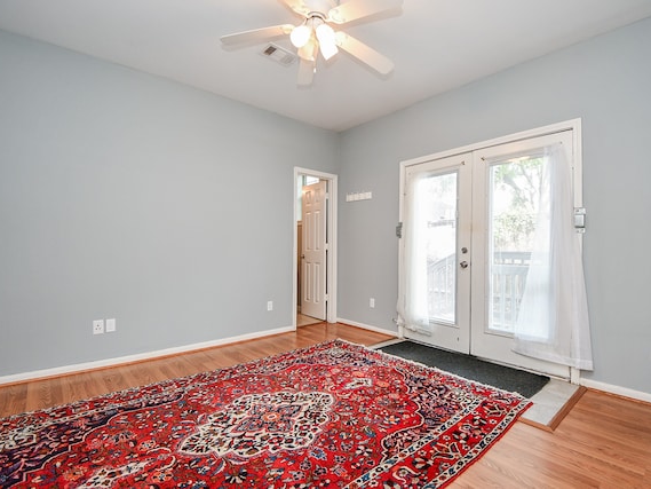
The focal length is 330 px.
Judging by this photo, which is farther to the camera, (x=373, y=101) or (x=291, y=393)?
(x=373, y=101)

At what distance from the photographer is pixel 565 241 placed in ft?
8.61

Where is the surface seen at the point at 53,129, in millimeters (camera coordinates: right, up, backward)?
(-2280, 960, -2811)

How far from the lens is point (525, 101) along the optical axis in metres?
2.95

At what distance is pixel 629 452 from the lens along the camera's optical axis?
1744 millimetres

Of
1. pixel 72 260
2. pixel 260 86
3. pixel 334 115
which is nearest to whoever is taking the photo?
pixel 72 260

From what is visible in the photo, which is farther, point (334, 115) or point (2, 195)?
point (334, 115)

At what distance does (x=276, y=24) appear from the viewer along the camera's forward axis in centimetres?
254

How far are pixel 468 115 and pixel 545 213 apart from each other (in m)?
1.30

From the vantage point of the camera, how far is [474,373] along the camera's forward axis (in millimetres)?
2837

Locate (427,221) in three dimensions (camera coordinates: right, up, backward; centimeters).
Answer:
(116, 26, -372)

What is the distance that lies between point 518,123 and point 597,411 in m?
2.38

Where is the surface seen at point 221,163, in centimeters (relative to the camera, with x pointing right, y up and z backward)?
(-117, 92, -375)

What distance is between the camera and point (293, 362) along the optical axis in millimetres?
3095

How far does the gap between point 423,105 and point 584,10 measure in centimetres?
163

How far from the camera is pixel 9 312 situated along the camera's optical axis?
263cm

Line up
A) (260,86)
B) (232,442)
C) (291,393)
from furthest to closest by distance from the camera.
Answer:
1. (260,86)
2. (291,393)
3. (232,442)

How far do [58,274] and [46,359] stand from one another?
0.70 metres

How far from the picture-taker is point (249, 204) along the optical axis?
3.99 meters

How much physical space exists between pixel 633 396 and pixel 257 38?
144 inches

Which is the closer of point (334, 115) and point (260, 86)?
point (260, 86)

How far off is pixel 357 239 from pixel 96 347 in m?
3.12

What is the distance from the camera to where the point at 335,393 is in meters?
2.43
